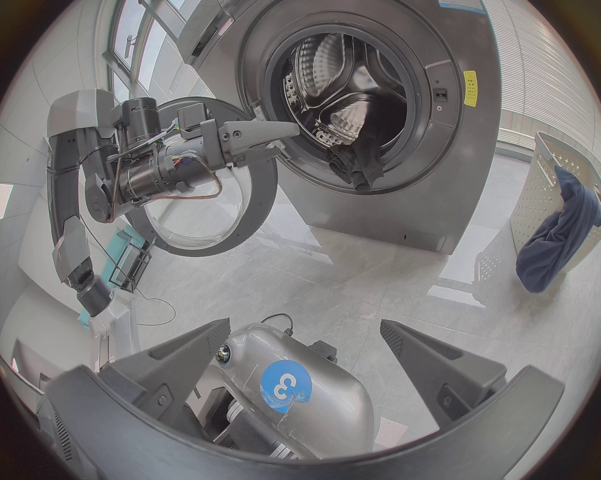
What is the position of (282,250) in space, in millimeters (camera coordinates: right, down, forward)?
(-82, 51, 756)

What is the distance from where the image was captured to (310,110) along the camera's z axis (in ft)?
1.74

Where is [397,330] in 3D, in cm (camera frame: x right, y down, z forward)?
(5.8, 5.4, 8.0)

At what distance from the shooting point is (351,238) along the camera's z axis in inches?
24.66

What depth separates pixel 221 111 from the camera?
292 millimetres

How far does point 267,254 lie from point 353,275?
0.43 m

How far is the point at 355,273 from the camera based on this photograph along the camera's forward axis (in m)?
0.54

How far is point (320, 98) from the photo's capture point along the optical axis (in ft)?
1.56

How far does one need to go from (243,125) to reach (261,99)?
0.868ft

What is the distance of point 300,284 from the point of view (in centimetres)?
61.6

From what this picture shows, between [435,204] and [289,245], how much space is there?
1.935 ft

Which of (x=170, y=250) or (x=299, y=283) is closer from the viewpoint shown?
(x=170, y=250)

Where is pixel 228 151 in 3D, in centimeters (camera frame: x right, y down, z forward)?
(-7.6, -9.3, 14.8)

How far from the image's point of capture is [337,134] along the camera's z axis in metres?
0.58

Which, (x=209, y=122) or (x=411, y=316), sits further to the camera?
(x=411, y=316)

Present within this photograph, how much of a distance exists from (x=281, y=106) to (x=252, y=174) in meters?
0.19

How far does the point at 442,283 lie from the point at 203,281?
1.15m

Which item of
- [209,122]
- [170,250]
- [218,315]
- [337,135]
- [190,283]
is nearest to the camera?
[209,122]

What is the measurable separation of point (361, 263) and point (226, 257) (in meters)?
0.76

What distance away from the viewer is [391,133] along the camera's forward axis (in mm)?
318

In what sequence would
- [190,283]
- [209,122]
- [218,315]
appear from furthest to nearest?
1. [190,283]
2. [218,315]
3. [209,122]

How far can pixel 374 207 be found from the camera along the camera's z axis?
1.396 ft

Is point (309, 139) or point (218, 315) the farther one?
point (218, 315)
